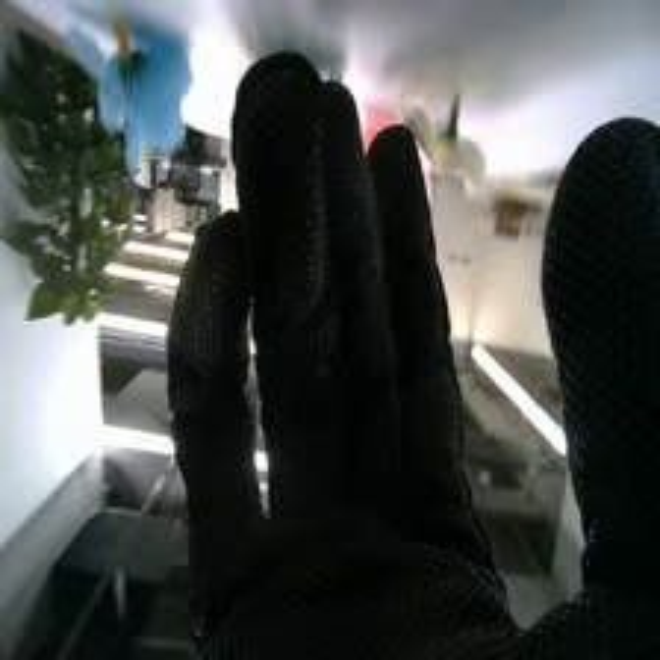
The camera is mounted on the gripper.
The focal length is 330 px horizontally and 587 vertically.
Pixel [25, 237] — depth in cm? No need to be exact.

roughly 204cm

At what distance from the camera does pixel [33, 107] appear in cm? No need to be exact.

roughly 190cm

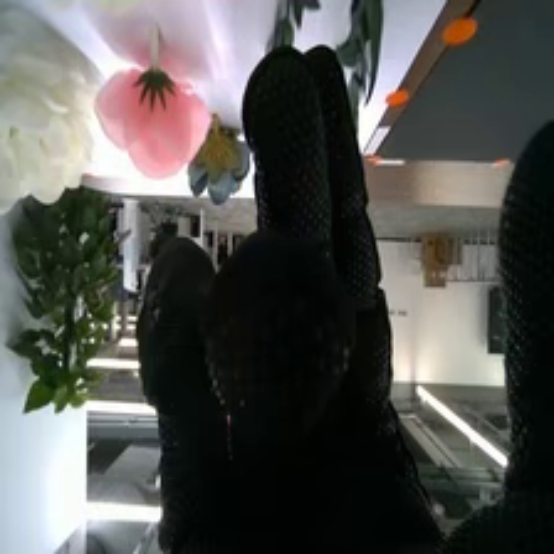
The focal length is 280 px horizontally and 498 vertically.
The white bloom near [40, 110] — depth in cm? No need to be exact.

roughly 15cm

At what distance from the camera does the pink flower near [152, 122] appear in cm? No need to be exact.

roughly 14cm

